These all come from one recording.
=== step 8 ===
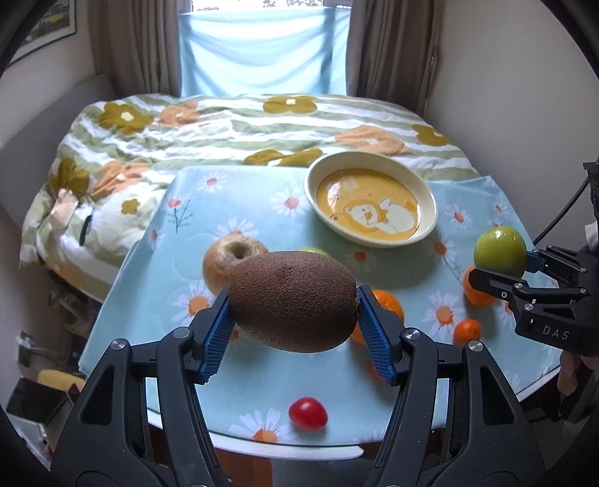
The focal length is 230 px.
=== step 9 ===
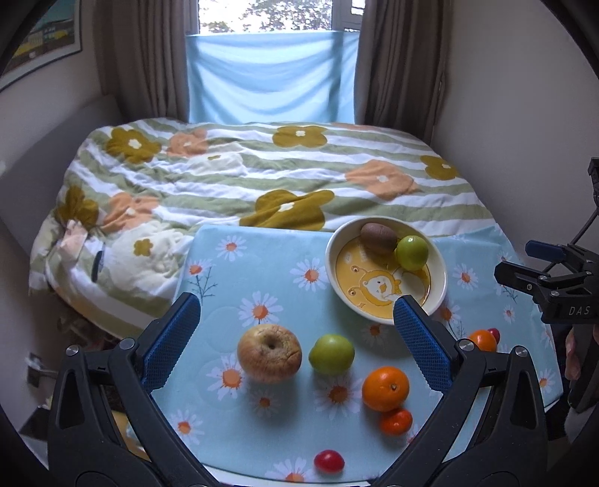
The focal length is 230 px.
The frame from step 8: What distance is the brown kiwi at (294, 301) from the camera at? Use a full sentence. Along the camera's viewing axis, the brown kiwi at (294, 301) is 8.6 centimetres out.
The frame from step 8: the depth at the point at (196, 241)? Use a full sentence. The point at (196, 241) lies at roughly 28.5 centimetres from the camera.
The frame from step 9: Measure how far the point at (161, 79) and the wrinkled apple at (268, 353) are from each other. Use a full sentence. distance from the point at (161, 79) to the wrinkled apple at (268, 353) is roughly 152.9 centimetres
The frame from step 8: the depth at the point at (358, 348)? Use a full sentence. The point at (358, 348) sits 20.4 centimetres from the camera.
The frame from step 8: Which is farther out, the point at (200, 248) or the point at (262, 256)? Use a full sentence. Of the point at (200, 248) and the point at (262, 256), the one sitting further away is the point at (200, 248).
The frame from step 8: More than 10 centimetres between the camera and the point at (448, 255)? Yes.
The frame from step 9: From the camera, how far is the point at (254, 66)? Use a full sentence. Measured from the camera, the point at (254, 66) is 117.5 centimetres away.
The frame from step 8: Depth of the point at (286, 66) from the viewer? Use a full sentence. The camera sees the point at (286, 66) at a depth of 123.8 centimetres.
